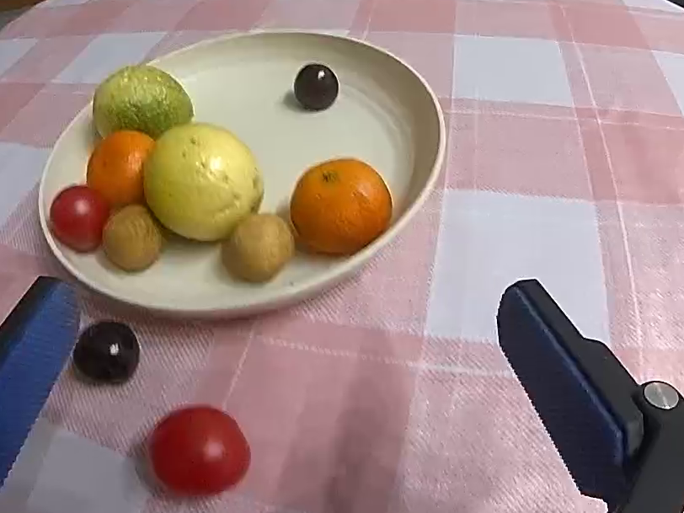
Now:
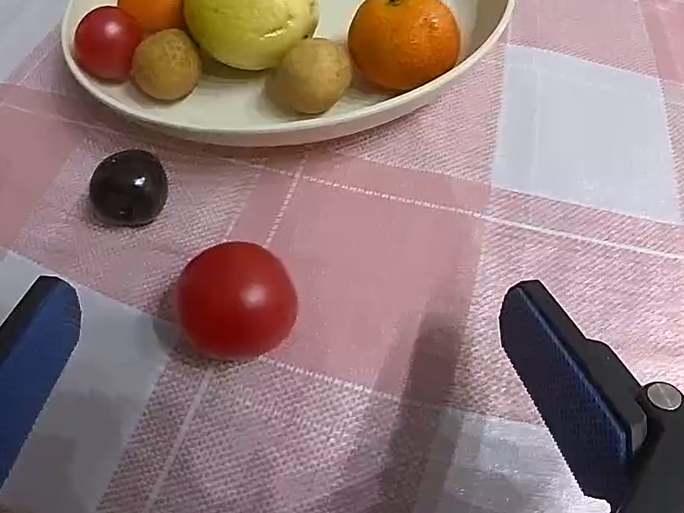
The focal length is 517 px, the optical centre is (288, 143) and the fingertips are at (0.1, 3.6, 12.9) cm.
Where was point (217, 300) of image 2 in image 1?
[183, 452]
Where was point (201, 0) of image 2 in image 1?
[157, 184]
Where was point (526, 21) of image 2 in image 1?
[464, 161]
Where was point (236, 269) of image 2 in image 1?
[197, 428]
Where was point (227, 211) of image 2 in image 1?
[189, 373]
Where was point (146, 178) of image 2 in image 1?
[119, 345]
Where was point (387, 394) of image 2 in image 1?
out of view
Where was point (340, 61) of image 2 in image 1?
[282, 235]
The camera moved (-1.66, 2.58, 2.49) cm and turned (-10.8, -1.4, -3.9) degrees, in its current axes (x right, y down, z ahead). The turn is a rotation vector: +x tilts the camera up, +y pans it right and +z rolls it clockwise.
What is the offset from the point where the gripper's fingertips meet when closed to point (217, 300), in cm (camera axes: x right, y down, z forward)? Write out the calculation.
In image 1: (183, 452)
Lens distortion: too large to triangulate
Depth: about 12.7 cm
Right of the camera: about -1.8 cm
Down from the camera: about 4.0 cm
Offset = (right, down, depth) - fingertips = (-1.8, 4.0, 12.7) - (0.1, 3.6, 12.9) = (-1.9, 0.4, -0.2) cm
If I closed now, would that point be between the fingertips? yes
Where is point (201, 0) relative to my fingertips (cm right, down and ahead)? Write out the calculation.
In image 1: (157, 184)
Lens distortion: small
Corrected for the turn = (157, 184) rotated by (10.8, 1.4, 3.9) degrees = (171, 78)
Disparity in y = 78 - 0 = 78 px
Pixels from centre = 78 - 143 = -65 px
Depth = (focal length * move down - pixels from centre * move ahead) / disparity = (517 * 2.58 - (-65) * 2.49) / 78 = (1333.86 - (-161.85)) / 78 = 1495.71 / 78 = 19.2 cm
Right of the camera: about -3.3 cm
Down from the camera: about -5.5 cm
Offset = (right, down, depth) - fingertips = (-3.3, -5.5, 19.2) - (0.1, 3.6, 12.9) = (-3.4, -9.1, 6.3) cm
If I closed now, would that point be between the fingertips? no
